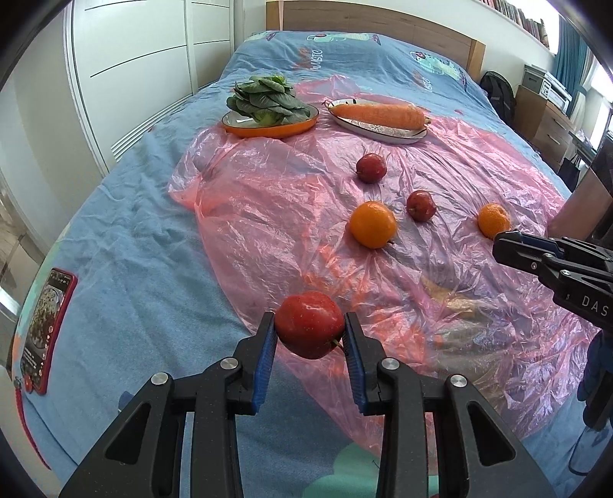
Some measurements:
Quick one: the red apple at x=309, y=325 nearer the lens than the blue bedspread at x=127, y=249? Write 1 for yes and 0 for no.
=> 1
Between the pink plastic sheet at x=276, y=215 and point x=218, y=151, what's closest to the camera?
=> The pink plastic sheet at x=276, y=215 is nearer the lens.
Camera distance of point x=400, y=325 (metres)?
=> Depth: 0.158 metres.
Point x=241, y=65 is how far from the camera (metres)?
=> 0.757 metres.
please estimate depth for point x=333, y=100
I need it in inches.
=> About 16.9 inches.
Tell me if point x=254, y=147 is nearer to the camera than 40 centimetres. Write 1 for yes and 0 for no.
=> 1
